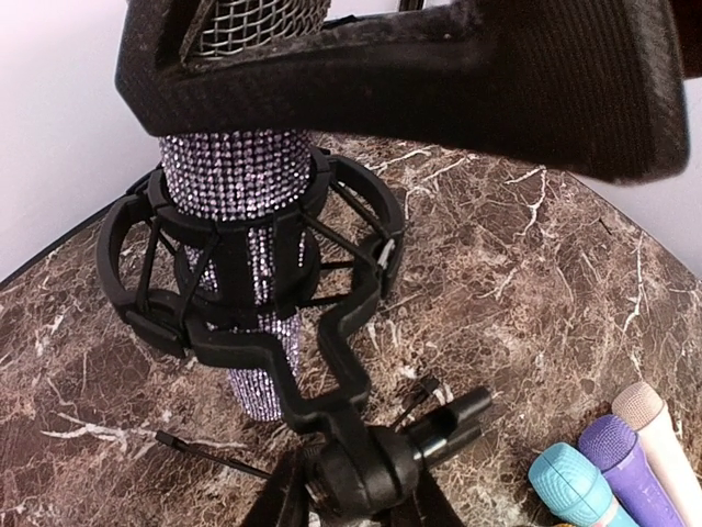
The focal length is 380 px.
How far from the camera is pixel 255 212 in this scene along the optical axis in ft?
0.302

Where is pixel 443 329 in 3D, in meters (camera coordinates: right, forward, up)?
(0.083, 0.300, -0.053)

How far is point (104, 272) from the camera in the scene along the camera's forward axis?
9.5 centimetres

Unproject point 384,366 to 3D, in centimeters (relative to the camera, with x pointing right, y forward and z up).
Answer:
(3.2, 27.8, -7.6)

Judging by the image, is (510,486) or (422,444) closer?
(422,444)

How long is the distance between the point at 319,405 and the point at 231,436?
201mm

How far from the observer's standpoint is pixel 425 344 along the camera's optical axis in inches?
11.46

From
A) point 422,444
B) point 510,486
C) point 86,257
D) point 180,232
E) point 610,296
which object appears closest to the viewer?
point 422,444

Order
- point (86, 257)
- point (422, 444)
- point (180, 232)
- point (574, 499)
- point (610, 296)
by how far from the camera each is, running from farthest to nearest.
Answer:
1. point (610, 296)
2. point (86, 257)
3. point (574, 499)
4. point (180, 232)
5. point (422, 444)

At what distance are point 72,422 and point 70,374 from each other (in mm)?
40

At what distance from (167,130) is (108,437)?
0.853 feet

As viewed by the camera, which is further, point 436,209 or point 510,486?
point 436,209

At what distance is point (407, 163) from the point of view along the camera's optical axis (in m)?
0.426

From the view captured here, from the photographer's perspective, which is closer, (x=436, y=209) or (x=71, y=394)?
(x=71, y=394)

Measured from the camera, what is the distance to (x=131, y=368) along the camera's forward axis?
0.254 meters

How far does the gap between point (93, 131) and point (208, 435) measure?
308 mm

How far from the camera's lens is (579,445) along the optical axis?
0.746 ft

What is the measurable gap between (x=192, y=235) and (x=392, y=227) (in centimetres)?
5.9

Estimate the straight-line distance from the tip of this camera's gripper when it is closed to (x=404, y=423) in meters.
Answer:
0.175

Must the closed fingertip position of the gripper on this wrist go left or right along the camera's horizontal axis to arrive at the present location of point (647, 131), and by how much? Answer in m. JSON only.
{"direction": "right", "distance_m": 0.028}

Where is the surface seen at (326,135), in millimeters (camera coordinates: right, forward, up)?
(-20, 445, 159)

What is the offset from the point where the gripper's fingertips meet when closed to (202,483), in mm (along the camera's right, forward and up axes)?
(-96, 120, -93)

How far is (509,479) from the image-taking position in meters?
0.227

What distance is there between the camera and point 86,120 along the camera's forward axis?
0.293m

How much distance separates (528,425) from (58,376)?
14.96 inches

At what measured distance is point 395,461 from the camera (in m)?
0.062

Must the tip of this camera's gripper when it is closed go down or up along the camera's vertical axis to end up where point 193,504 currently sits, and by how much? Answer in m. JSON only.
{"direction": "down", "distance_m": 0.105}
